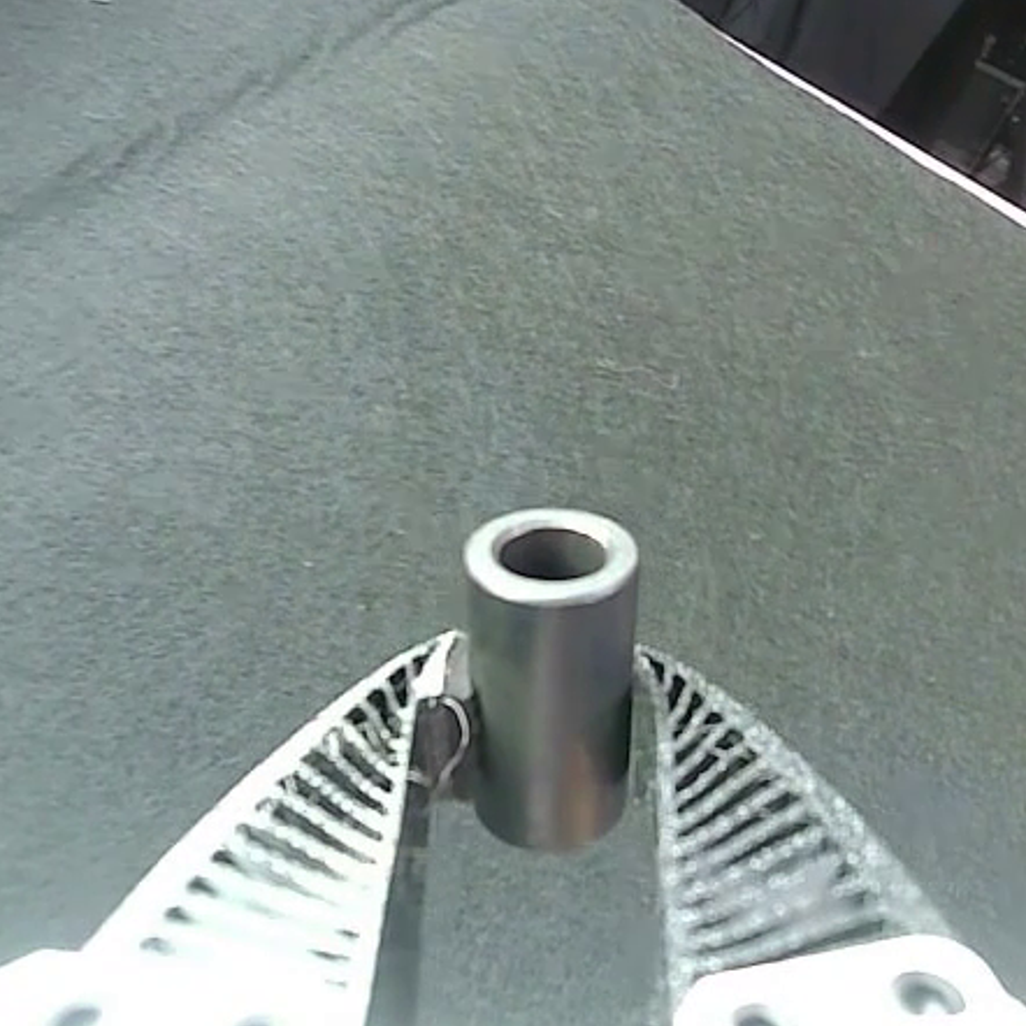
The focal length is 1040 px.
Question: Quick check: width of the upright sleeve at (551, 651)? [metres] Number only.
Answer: 0.017

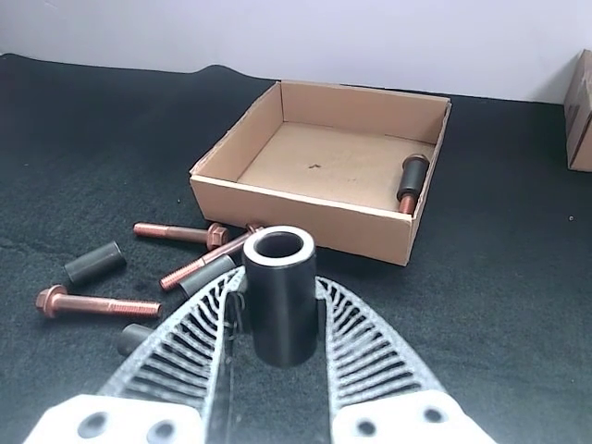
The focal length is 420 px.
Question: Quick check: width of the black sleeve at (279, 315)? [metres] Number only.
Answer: 0.020

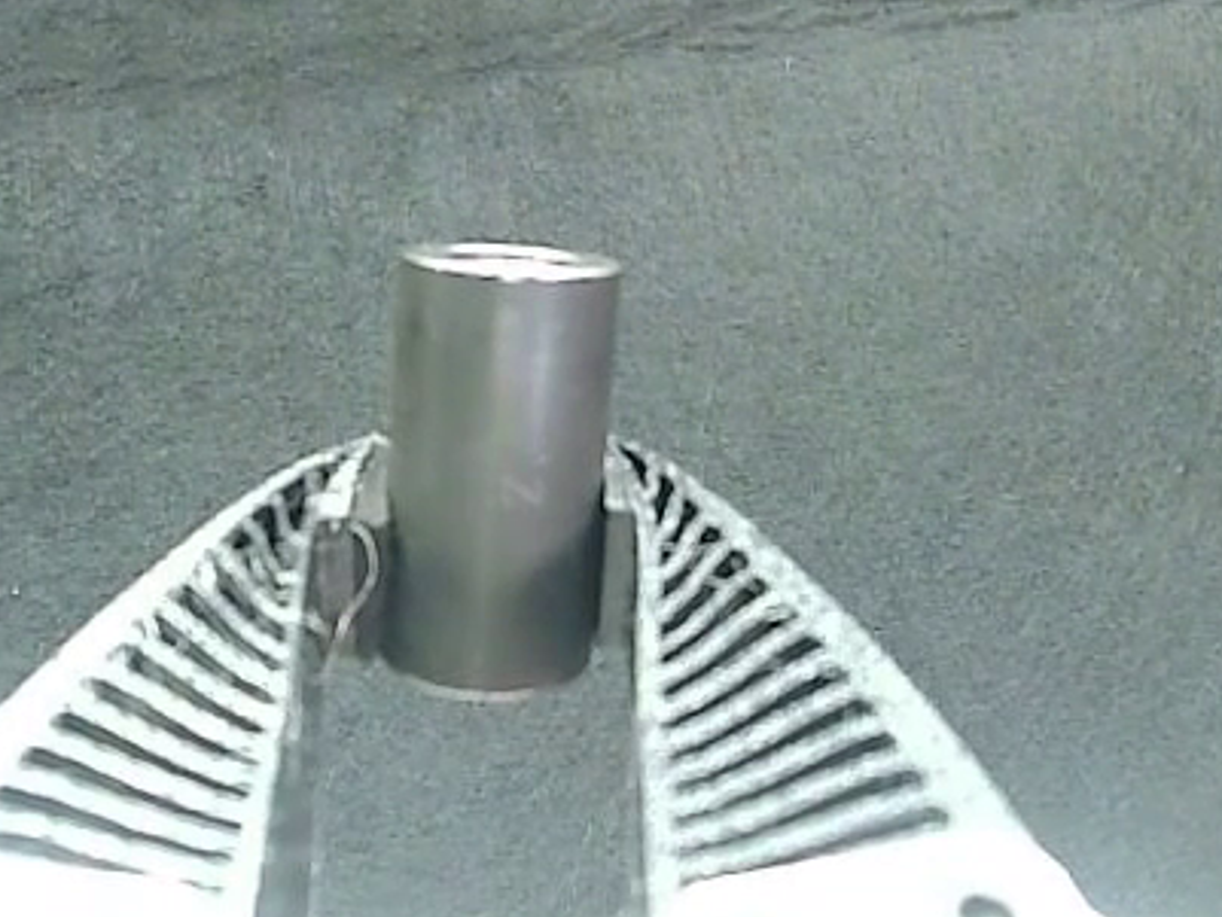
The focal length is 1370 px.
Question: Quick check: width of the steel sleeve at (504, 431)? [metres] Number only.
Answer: 0.018

